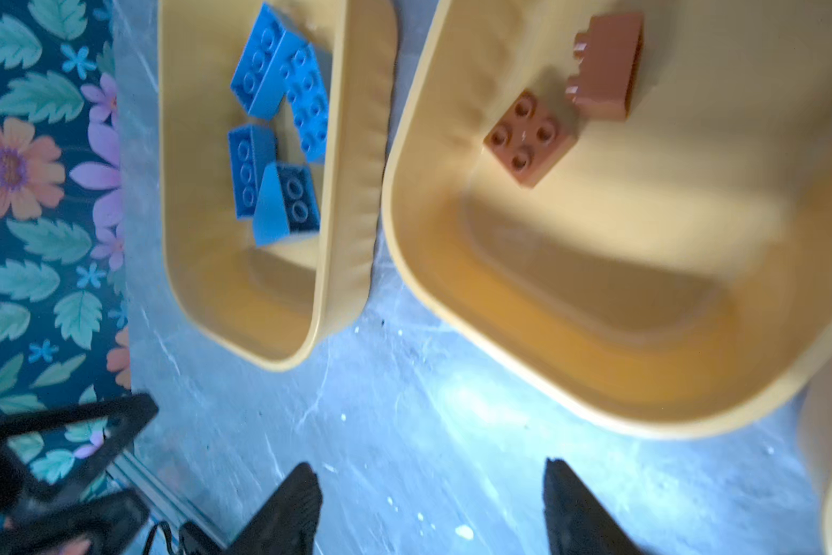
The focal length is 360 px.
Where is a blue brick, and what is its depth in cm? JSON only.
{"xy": [286, 208], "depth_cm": 25.6}
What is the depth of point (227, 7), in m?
0.255
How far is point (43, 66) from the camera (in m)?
0.409
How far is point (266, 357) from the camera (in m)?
0.230
